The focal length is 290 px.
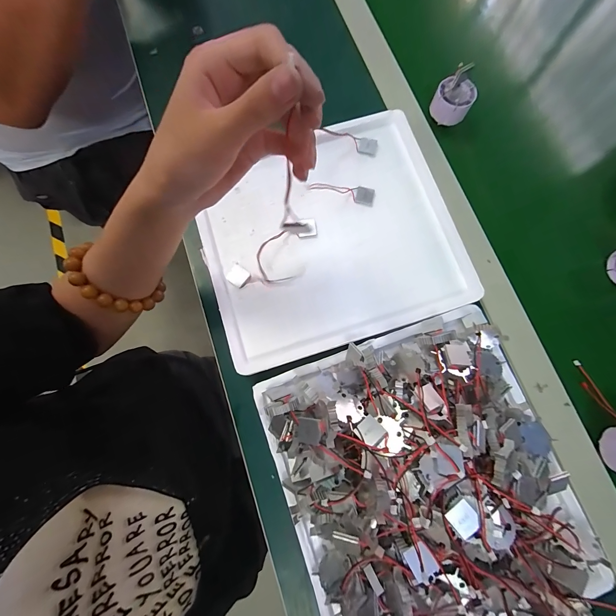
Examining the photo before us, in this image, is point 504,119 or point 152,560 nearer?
point 152,560

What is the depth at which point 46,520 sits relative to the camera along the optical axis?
188mm

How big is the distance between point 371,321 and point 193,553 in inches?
11.27

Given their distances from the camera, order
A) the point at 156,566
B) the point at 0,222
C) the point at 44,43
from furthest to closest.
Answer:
the point at 0,222 → the point at 44,43 → the point at 156,566

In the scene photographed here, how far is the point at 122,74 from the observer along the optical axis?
0.468 metres

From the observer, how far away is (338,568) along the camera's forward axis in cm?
25.2

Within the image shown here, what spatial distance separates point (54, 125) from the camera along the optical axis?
49.7 cm

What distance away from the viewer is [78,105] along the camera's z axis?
48.9 centimetres

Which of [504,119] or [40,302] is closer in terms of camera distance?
[40,302]

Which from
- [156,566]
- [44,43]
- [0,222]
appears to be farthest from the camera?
[0,222]

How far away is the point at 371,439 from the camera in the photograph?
0.781ft

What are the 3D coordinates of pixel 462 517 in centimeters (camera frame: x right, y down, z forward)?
(11.7, 15.8, 22.1)

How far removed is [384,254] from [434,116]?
0.673 ft

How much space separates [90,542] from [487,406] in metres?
0.334

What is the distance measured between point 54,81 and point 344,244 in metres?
0.412

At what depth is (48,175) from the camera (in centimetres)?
56.6

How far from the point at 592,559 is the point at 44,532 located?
0.411 metres

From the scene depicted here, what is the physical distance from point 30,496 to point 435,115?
53.6cm

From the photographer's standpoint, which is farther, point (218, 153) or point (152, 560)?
point (152, 560)

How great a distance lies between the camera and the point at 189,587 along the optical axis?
0.855ft

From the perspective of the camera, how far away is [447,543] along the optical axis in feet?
0.739

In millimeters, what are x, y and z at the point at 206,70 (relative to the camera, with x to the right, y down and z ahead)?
(-53, -125, 155)

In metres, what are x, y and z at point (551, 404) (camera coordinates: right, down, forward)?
(0.257, 0.102, 0.310)
